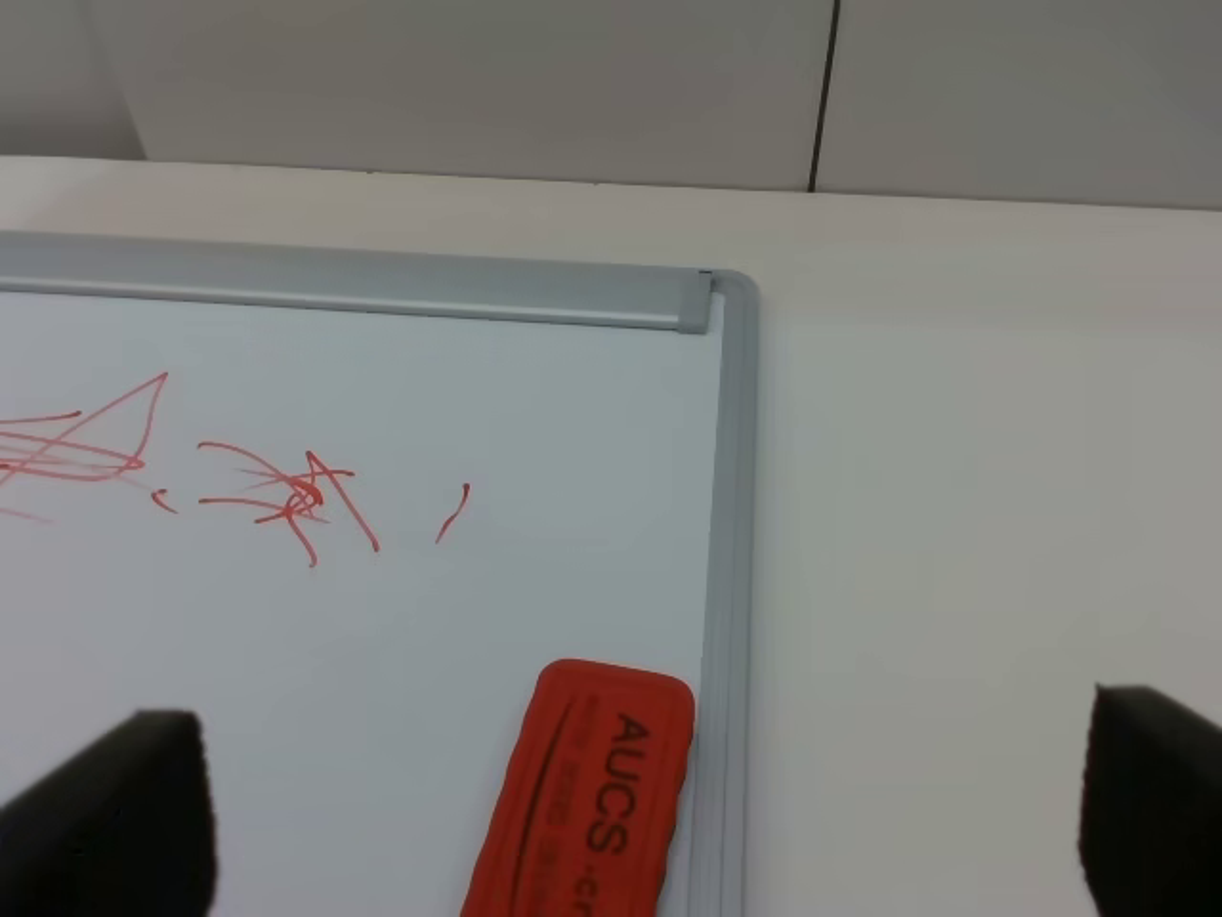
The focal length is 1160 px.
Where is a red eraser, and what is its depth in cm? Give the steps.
Pixel: (587, 807)
Endpoints: (504, 783), (674, 819)
Apparent span = √((674 − 504)² + (819 − 783)²) = 174 px
Real span ≈ 5.8 cm
Depth = focal length × real span / apparent span = 1160 × 5.8 / 174 = 38.7 cm
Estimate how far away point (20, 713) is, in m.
0.431
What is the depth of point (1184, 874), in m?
0.095
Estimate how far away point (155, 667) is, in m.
0.442
